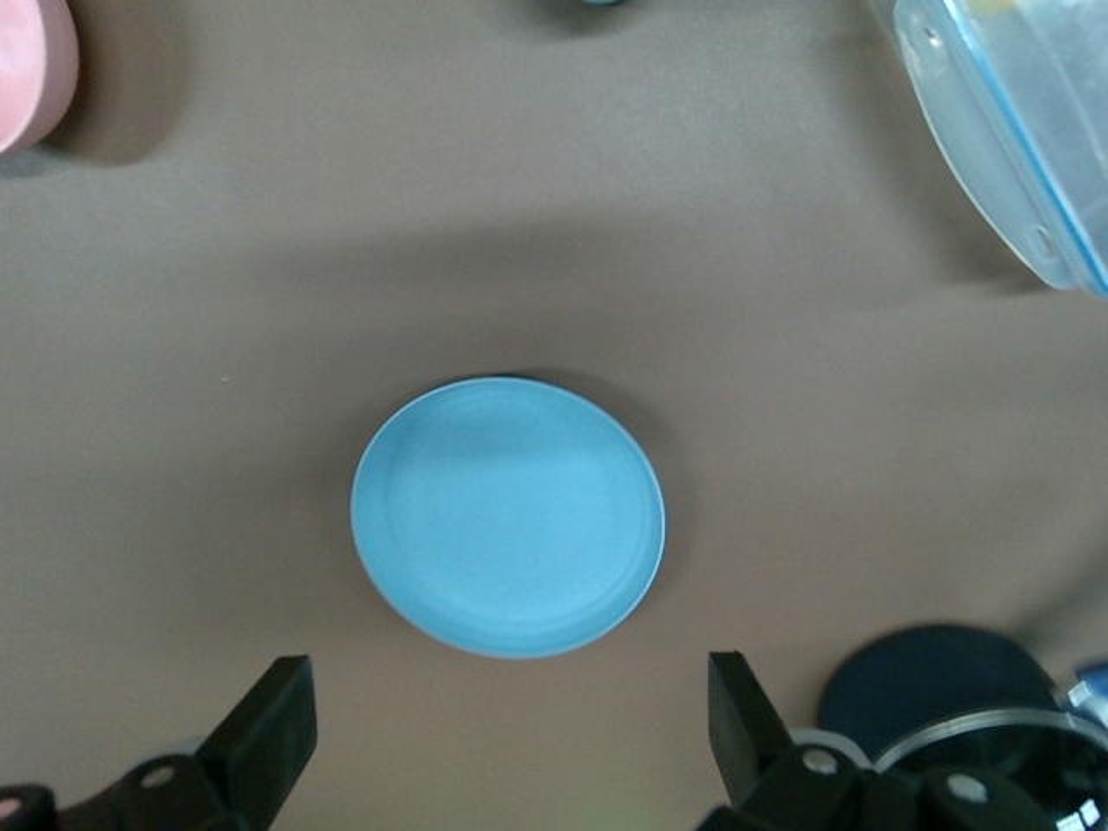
**Does the light blue plate at [509, 511] appear to the left or to the right of the pink plate at [32, 90] in the frame?**
right

**Image-space vertical direction needed to move the light blue plate at [509, 511] onto the pink plate at [32, 90]: up or down?**
up

**Hey, can you tell me if the light blue plate at [509, 511] is wider than 38 cm?**
no

